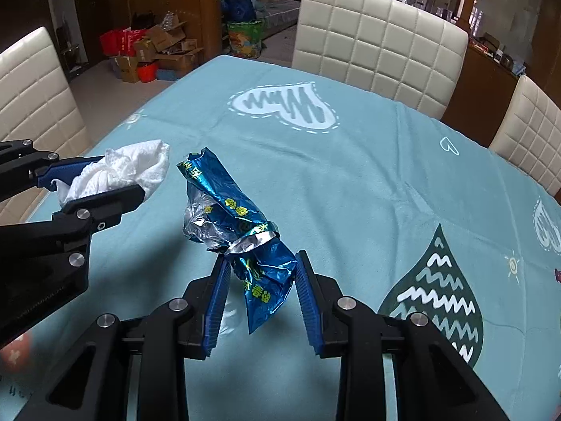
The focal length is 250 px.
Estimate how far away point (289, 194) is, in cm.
24.8
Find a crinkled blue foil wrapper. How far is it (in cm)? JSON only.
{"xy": [221, 217], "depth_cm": 11.4}
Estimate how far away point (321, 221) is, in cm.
23.0
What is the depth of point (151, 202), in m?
0.235
